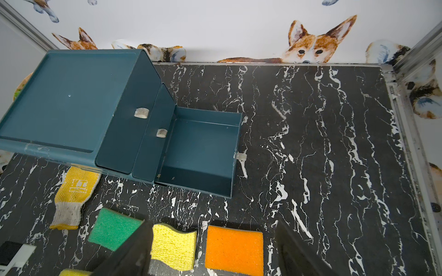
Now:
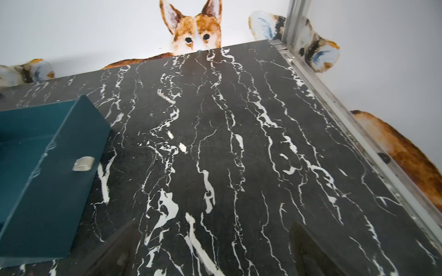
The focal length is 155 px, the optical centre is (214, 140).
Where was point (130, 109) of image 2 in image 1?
[252, 114]
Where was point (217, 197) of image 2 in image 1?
[311, 197]
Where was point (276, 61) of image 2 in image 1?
[380, 99]
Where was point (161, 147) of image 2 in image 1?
[276, 153]
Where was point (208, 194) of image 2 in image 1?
[306, 193]
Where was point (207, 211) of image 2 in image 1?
[304, 202]
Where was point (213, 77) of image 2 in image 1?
[318, 102]
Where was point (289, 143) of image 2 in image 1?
[367, 179]
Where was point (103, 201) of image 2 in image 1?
[244, 176]
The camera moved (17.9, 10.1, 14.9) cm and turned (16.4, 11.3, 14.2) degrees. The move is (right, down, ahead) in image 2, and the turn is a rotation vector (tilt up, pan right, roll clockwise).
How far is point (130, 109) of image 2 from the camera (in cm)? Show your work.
In image 1: (252, 114)
Lens distortion: small
With the camera's turn undone = (252, 114) rotated by (-16.4, -11.3, -14.2) degrees = (219, 154)
Parallax in x = 219 - 130 = 89 px
Pixels from centre = 219 - 214 = 5 px
Depth = (focal length * move right - pixels from centre * move ahead) / parallax = (155 * 17.9 - 5 * 14.9) / 89 = (2774.5 - 74.5) / 89 = 2700 / 89 = 30.3 cm
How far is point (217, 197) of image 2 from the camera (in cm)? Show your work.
In image 1: (311, 197)
Lens distortion: small
With the camera's turn undone = (311, 197) rotated by (-16.4, -11.3, -14.2) degrees = (298, 220)
Parallax in x = 298 - 217 = 81 px
Pixels from centre = 298 - 214 = 84 px
Depth = (focal length * move right - pixels from centre * move ahead) / parallax = (155 * 17.9 - 84 * 14.9) / 81 = (2774.5 - 1251.6) / 81 = 1522.9 / 81 = 18.8 cm
